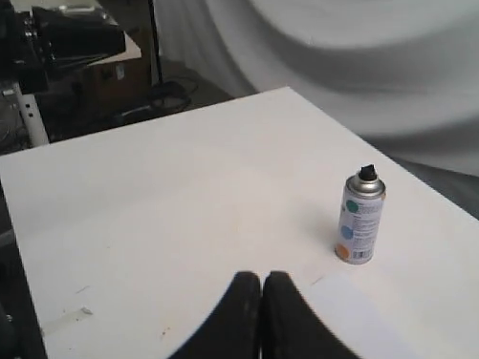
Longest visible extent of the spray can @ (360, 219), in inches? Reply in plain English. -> Probably 6.5 inches.
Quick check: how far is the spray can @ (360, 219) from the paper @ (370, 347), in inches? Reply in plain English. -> Looks like 7.1 inches.
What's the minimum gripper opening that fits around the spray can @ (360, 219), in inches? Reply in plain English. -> Looks like 2.2 inches.
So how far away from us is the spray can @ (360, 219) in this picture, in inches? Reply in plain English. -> It's roughly 27.3 inches from the lens.
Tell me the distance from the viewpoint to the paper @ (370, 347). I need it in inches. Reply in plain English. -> Its depth is about 24.9 inches.
